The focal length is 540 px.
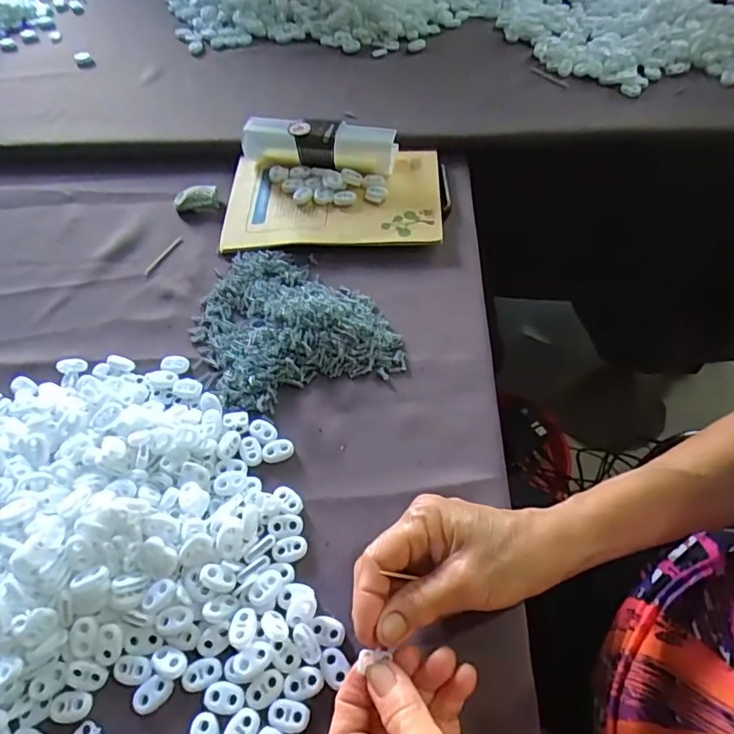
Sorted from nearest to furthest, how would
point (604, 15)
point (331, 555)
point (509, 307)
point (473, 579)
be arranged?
point (473, 579) < point (331, 555) < point (604, 15) < point (509, 307)

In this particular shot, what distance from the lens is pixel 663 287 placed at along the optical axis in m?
0.655

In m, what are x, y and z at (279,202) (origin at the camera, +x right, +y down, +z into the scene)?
(-0.087, -0.162, 0.535)

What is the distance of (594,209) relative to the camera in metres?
0.579

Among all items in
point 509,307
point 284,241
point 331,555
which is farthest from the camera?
point 509,307

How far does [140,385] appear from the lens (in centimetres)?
42.4

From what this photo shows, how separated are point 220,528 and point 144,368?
0.531ft

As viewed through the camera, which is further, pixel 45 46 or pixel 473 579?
pixel 45 46

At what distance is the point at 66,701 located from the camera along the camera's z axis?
0.307 meters

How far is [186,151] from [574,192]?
418 millimetres

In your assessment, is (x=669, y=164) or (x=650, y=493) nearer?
(x=650, y=493)

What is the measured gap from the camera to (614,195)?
56.8 cm

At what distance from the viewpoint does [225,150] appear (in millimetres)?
585

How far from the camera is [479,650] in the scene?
1.012ft

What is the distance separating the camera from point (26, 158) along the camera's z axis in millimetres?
610

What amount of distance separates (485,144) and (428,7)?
1.035 feet

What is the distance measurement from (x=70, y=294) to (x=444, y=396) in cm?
35.4

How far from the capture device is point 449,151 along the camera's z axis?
0.571 meters

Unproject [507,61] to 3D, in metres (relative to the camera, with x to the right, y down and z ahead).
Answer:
(0.173, -0.375, 0.668)

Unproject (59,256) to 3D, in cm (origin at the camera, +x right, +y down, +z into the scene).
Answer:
(-30.2, -10.8, 53.3)

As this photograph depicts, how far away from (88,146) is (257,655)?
1.863ft

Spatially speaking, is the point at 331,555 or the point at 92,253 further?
the point at 92,253

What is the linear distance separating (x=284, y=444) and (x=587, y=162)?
428mm
